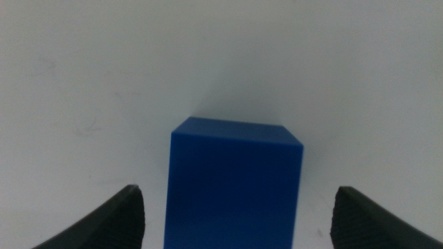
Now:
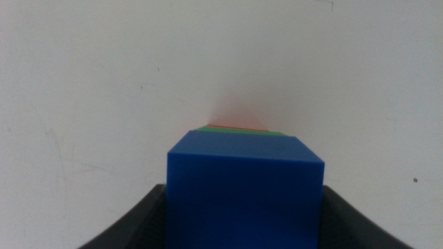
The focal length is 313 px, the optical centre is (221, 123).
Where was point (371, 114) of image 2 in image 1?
out of view
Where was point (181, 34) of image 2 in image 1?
out of view
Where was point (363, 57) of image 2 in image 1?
out of view
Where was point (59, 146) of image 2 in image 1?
out of view
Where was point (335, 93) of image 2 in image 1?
out of view
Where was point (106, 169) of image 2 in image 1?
out of view
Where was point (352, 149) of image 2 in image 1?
out of view
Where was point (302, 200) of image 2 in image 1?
moved
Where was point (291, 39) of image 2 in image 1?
out of view
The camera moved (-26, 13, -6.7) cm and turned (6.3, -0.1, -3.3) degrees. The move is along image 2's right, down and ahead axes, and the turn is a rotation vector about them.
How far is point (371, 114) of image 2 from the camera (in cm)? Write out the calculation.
Match in image 1: out of view, so can't triangulate
Depth by eye ≈ 22.7 cm
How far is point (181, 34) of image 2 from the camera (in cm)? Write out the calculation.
Match in image 1: out of view, so can't triangulate
Depth by eye ≈ 22.8 cm
